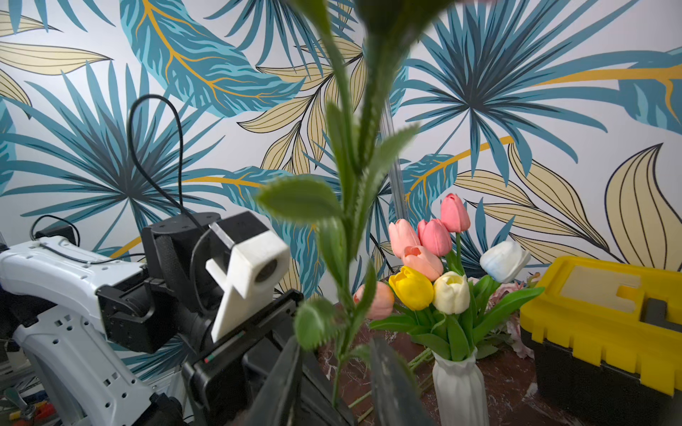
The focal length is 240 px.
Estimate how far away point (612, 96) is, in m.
0.38
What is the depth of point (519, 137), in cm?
50.6
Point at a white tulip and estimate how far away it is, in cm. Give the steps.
Location: (505, 259)
Endpoints: (490, 275), (518, 244)
Span in pixels = √((518 − 490)² + (275 − 244)²) = 42 px
True span ≈ 4.1 cm
Depth = focal length × true span / span in pixels = 240 × 4.1 / 42 = 23.4 cm
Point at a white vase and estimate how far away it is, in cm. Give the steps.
Location: (458, 377)
Endpoints: (436, 392), (484, 385)
Span in pixels = √((484 − 436)² + (392 − 385)²) = 49 px
True span ≈ 5.8 cm
Depth = focal length × true span / span in pixels = 240 × 5.8 / 49 = 28.4 cm
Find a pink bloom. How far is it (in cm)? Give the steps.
Location: (434, 235)
Endpoints: (419, 239), (449, 236)
Span in pixels = √((449 − 419)² + (239 − 236)²) = 30 px
True span ≈ 3.5 cm
Depth = focal length × true span / span in pixels = 240 × 3.5 / 30 = 28.0 cm
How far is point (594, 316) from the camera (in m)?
0.30
